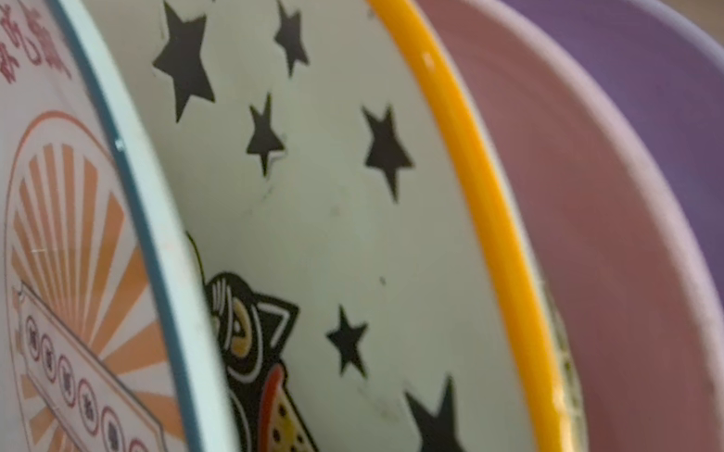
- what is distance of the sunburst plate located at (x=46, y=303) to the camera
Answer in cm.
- Approx. 15.9cm.
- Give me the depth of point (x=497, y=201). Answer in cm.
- Approx. 7.3cm.
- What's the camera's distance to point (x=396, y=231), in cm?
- Approx. 8.1cm.
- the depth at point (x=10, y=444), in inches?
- Approx. 7.4in.
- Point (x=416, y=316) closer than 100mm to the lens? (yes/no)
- Yes.
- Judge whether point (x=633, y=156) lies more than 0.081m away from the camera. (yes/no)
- Yes.
